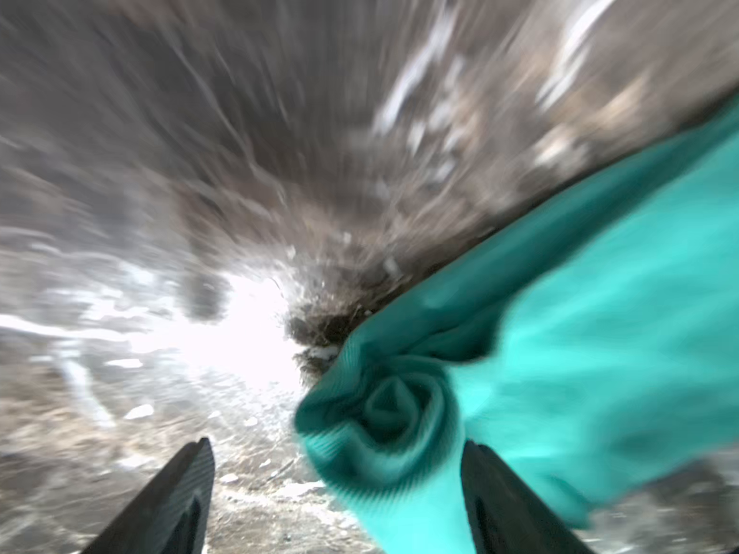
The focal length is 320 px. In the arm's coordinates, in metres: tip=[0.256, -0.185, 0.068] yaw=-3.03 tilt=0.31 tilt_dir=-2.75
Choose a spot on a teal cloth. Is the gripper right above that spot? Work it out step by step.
Teal cloth: pixel (604, 346)
Where the gripper would land: (311, 353)
Gap right in the image ≈ 0.146 m
Gap up in the image ≈ -0.009 m, ignoring height (the point only appears above the landing spot because of the viewpoint)
Image right, in the arm's axes = (cos(yaw), sin(yaw)) = (cos(-3.03), sin(-3.03)) = (-0.994, -0.111)
Image up, in the arm's axes = (-sin(yaw), cos(yaw)) = (0.111, -0.994)
Move = gap right * image right + gap up * image up = 0.146 * (-0.994, -0.111) + (-0.009) * (0.111, -0.994) = (-0.146, -0.007) m
Target = tip + move = (0.256, -0.185) + (-0.146, -0.007) = (0.110, -0.192) m
Distance to move = sqrt((-0.146)^2 + (-0.007)^2) = 0.146 m
Lined up (within 0.02 m)? 0.146 >= 0.02, so no
